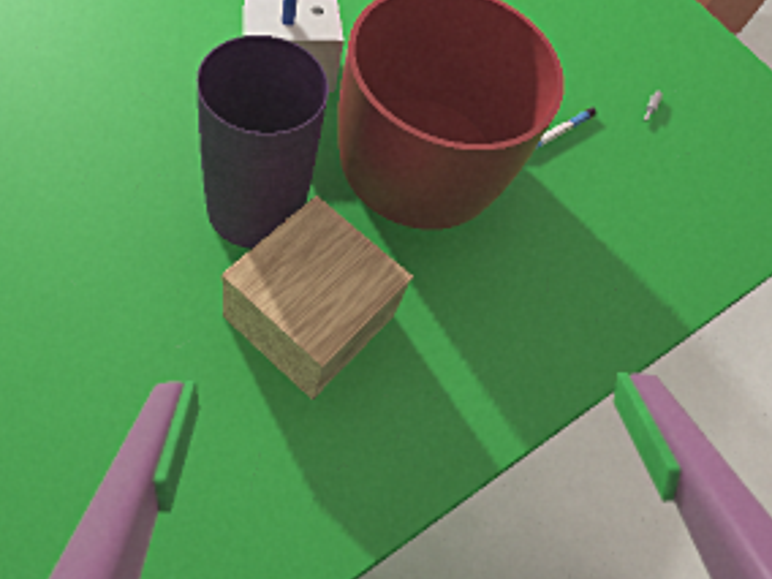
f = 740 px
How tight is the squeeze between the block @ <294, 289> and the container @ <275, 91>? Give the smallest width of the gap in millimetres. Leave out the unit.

8

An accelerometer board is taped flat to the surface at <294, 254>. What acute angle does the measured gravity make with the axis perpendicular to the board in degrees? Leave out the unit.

0

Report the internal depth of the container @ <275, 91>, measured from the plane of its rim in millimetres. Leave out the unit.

122

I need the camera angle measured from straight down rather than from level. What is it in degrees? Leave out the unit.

28

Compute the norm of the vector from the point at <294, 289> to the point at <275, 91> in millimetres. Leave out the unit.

123

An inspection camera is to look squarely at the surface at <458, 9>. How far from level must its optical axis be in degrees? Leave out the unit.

0

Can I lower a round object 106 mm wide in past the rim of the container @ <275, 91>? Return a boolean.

false

